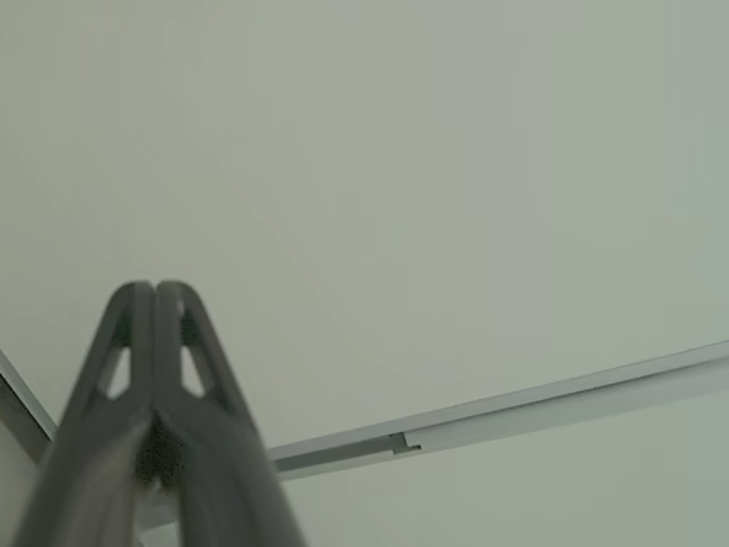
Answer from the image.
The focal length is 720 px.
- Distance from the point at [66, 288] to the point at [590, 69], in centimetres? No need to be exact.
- 55 cm
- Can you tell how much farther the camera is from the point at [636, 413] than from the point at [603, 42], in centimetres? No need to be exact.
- 28 cm
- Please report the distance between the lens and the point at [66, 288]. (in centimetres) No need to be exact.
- 73 cm
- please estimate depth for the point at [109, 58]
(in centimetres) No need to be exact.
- 59 cm
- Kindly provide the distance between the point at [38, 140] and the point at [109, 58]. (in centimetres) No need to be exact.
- 11 cm
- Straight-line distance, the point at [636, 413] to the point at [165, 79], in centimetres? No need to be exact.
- 69 cm
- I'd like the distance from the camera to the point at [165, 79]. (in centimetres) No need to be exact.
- 61 cm
